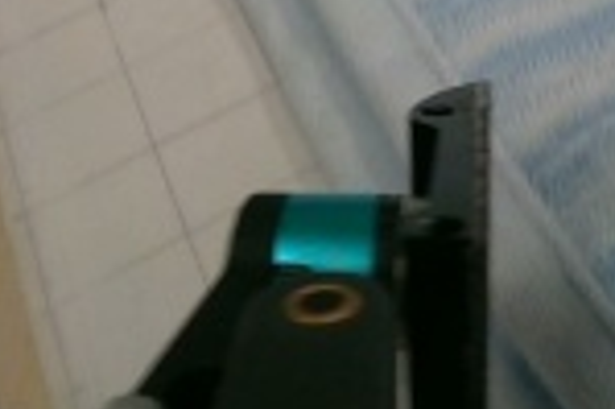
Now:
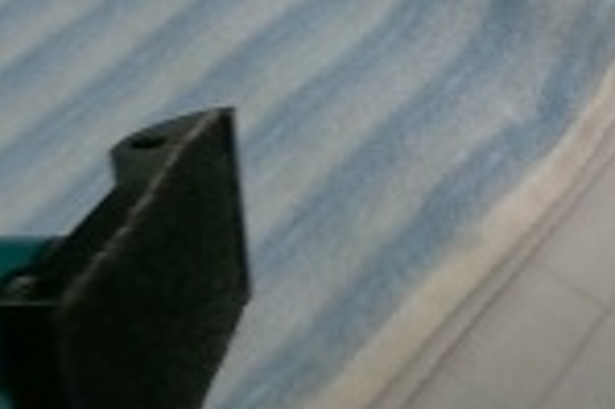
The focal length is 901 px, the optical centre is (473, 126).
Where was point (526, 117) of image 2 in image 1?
out of view
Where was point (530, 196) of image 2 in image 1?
out of view
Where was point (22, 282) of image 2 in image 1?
on the gripper
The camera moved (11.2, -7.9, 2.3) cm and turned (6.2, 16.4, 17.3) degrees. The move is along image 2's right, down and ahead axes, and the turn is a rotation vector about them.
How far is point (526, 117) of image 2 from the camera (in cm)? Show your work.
Match in image 1: out of view, so can't triangulate
Depth ≈ 17.6 cm
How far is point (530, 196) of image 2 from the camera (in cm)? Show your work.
Match in image 1: out of view, so can't triangulate
Depth ≈ 16.5 cm
